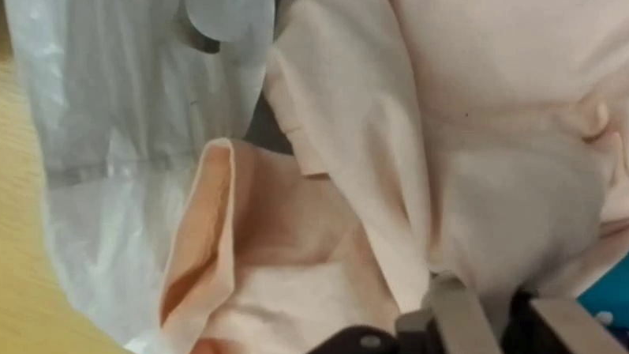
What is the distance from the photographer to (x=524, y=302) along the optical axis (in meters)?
0.138

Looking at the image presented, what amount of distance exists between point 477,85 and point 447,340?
0.302 feet

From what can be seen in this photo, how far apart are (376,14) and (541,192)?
0.238 ft

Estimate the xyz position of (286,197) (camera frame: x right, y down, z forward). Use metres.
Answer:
(-0.009, 0.007, 0.188)

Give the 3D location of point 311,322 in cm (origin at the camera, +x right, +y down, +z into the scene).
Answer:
(-0.1, 4.3, 17.1)

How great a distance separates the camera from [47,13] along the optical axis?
6.36 inches

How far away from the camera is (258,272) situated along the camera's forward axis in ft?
0.577

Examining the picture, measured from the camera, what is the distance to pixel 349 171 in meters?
0.164

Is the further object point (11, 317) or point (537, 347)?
point (11, 317)

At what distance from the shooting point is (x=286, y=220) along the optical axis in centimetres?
18.6

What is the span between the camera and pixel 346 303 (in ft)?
0.553

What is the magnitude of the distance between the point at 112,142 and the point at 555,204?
12.9 cm

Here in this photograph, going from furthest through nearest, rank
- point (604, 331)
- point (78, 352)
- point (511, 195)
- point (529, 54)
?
point (78, 352)
point (529, 54)
point (511, 195)
point (604, 331)

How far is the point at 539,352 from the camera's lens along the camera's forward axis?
122 millimetres

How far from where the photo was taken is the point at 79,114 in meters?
0.173

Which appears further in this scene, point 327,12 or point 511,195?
point 327,12

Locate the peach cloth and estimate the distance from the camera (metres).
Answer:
(533, 37), 0.176 metres

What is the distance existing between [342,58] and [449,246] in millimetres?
64
